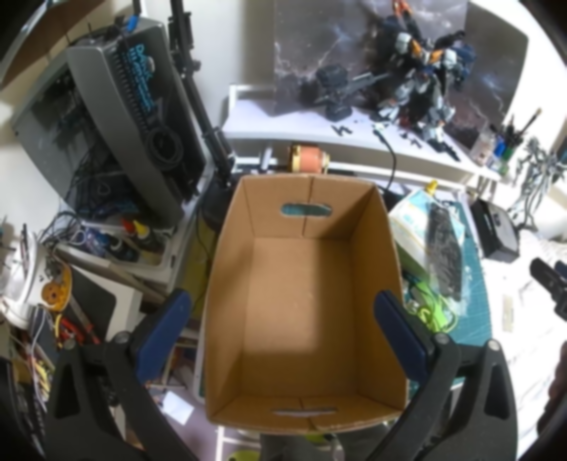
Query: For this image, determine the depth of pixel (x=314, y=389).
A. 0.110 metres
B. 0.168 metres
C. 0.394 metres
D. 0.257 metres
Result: D
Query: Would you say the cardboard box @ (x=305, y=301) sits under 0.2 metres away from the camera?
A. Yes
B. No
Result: B
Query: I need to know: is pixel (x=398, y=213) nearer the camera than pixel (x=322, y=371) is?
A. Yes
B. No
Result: B
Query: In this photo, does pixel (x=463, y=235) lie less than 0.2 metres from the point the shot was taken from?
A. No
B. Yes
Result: A
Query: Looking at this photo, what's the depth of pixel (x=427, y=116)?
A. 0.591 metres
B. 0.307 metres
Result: B
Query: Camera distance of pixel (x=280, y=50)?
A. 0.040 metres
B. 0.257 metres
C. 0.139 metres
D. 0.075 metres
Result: B
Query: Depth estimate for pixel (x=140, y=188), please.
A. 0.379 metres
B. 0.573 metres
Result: A
